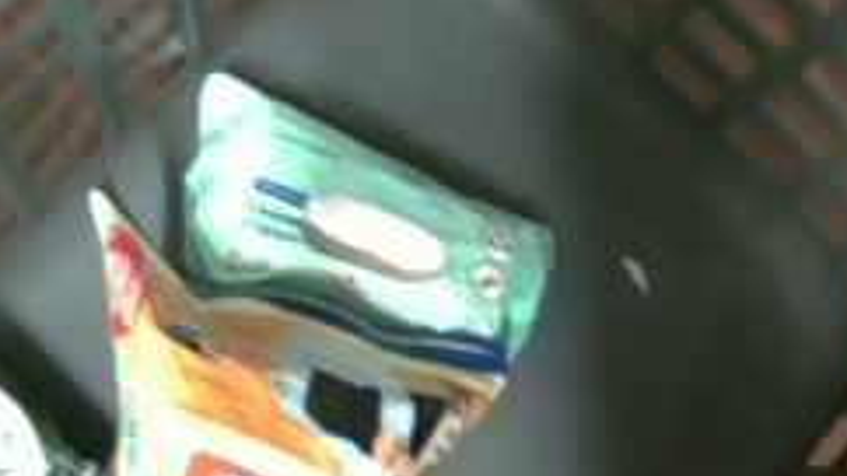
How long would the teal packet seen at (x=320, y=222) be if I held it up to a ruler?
115 mm

